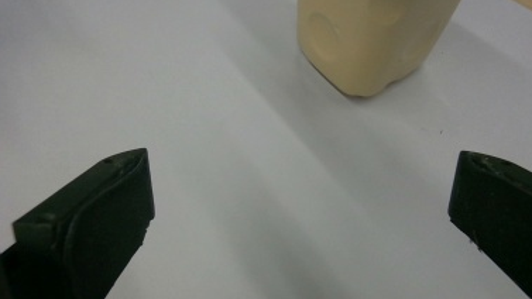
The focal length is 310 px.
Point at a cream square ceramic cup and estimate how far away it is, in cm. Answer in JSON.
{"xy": [373, 14], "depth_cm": 15.9}
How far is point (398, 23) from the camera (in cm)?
16.2
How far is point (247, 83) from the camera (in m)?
0.24
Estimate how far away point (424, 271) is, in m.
0.17
